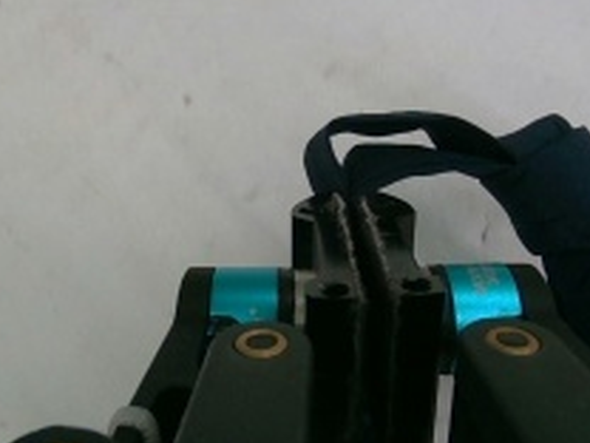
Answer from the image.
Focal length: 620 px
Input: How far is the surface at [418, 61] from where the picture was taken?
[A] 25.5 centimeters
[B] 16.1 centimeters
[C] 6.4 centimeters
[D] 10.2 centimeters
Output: [B] 16.1 centimeters
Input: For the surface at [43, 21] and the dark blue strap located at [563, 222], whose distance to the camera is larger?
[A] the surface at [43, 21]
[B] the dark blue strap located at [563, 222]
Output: [A] the surface at [43, 21]
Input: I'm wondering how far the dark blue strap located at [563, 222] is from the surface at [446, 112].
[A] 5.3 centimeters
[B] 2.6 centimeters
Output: [A] 5.3 centimeters
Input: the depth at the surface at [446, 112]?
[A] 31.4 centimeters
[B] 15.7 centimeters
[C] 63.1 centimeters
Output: [B] 15.7 centimeters
